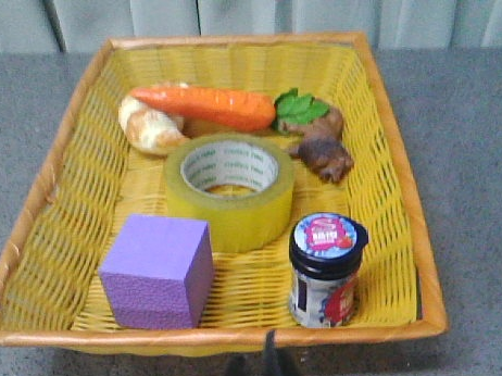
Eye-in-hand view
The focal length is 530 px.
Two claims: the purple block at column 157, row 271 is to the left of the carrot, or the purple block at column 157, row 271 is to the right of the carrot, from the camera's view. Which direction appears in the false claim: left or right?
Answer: Right
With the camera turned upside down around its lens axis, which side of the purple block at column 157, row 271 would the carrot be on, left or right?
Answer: Left
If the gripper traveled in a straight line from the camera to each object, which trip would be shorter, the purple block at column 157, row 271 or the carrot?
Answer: The purple block
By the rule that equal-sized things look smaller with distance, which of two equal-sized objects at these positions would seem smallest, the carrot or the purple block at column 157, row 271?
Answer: The carrot
